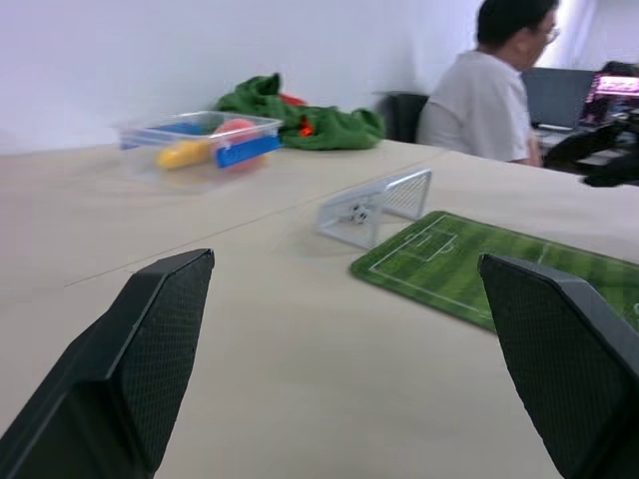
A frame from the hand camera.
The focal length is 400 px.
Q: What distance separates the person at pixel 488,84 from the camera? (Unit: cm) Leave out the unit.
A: 111.7
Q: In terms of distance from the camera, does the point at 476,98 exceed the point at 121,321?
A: Yep
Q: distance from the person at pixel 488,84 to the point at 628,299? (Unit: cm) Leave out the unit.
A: 99.8
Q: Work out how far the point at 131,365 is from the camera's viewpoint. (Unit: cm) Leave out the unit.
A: 6.0
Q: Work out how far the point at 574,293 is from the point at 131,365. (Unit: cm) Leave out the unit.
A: 7.7
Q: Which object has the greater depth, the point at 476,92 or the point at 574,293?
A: point at 476,92
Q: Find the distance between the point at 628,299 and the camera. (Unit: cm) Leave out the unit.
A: 28.8
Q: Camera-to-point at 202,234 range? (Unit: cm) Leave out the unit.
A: 35.3
